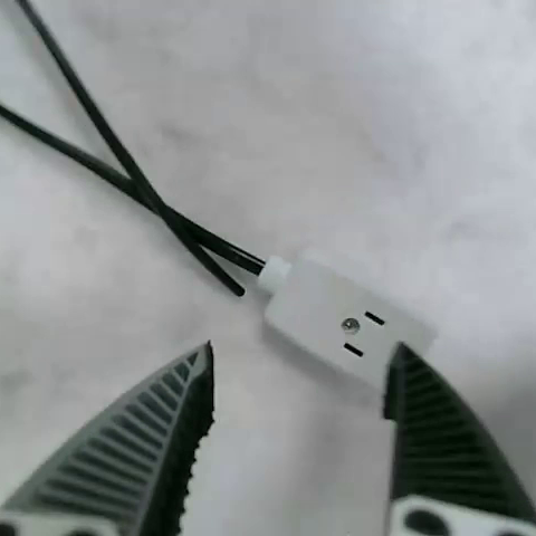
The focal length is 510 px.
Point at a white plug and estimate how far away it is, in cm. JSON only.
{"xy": [327, 307], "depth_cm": 16.5}
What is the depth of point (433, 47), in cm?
14.0
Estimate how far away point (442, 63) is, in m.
0.14
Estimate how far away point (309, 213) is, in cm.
15.6
